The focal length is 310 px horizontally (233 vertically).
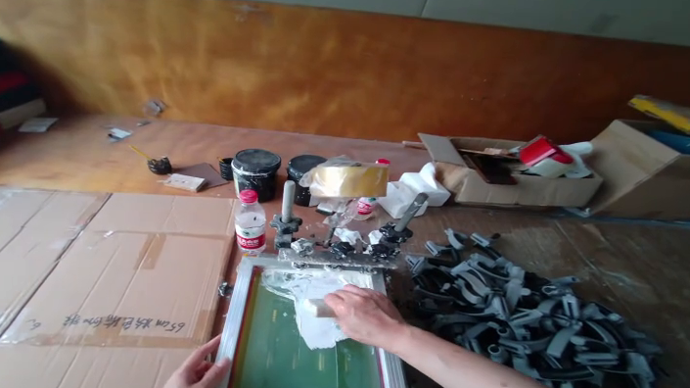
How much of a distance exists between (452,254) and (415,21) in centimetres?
84.9

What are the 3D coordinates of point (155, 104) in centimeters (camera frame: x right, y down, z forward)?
(-69.4, -43.4, 111.5)

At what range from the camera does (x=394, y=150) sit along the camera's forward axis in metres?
1.26

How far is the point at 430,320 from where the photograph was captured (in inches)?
22.20

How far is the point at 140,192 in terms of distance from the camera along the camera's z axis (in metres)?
0.78

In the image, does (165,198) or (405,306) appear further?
(165,198)

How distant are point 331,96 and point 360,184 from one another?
34.84 inches

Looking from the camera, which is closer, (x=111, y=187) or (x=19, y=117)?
(x=111, y=187)

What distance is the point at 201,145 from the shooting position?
1027 millimetres

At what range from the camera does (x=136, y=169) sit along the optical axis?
2.889 ft

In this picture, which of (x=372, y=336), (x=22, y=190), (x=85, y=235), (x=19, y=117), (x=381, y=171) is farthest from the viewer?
(x=19, y=117)

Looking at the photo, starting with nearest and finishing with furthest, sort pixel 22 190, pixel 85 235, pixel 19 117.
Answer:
pixel 85 235 → pixel 22 190 → pixel 19 117

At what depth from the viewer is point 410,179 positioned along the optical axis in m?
0.98

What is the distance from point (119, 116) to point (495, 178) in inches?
51.45

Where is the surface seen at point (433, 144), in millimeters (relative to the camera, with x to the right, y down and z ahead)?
(233, -173, 934)

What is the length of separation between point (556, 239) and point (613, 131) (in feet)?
1.49

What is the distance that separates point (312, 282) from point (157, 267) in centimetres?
33.5

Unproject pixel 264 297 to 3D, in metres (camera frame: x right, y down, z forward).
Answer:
(-0.130, 0.221, 0.456)

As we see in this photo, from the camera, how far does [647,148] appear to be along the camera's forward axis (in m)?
0.97

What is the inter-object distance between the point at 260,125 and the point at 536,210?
102.2 centimetres

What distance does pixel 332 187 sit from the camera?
41.4 cm

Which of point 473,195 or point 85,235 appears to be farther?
point 473,195

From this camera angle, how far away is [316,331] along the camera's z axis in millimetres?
417
